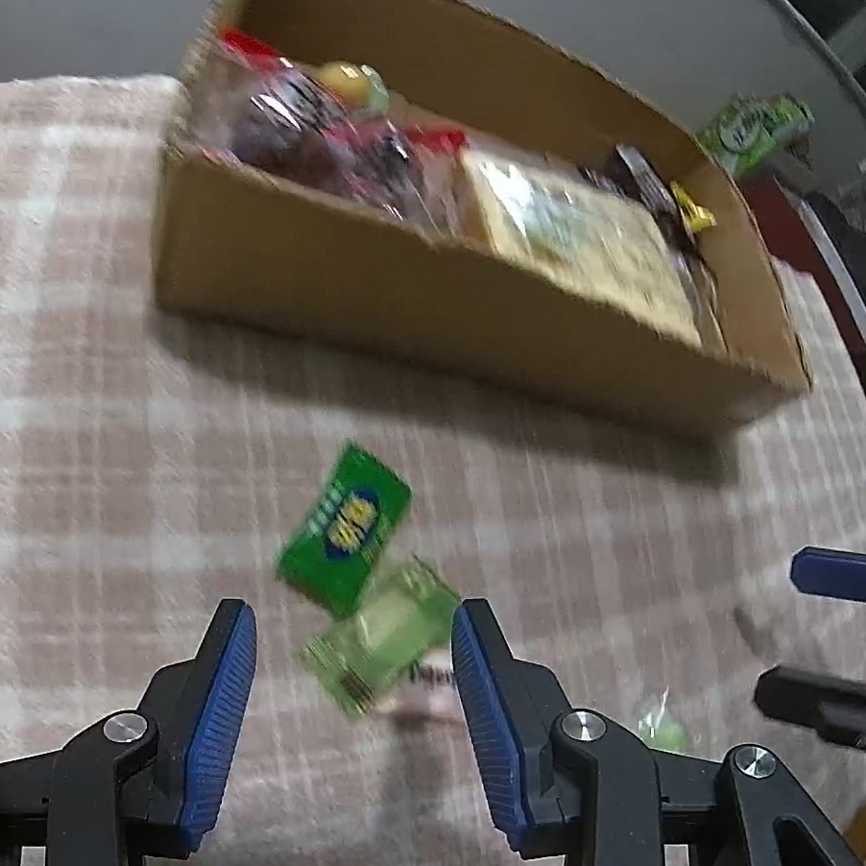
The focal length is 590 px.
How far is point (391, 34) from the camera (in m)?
0.216
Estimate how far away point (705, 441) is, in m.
0.244
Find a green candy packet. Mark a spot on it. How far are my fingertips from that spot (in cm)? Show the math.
Where the fingertips would meet: at (354, 617), depth ≈ 13.1 cm
Green candy packet: at (330, 554), depth ≈ 15.6 cm
Forward = object depth - fingertip depth = 15.6 - 13.1 = 2.5 cm
Right of the fingertips ≈ -0.6 cm
Down from the fingertips ≈ -1.1 cm
Straight-line distance = sqrt(forward^2 + right^2 + down^2) = sqrt(2.5^2 + (-0.6)^2 + (-1.1)^2) = 2.8 cm
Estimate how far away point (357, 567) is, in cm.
15.8
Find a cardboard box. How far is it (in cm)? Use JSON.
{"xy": [261, 251], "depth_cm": 13.8}
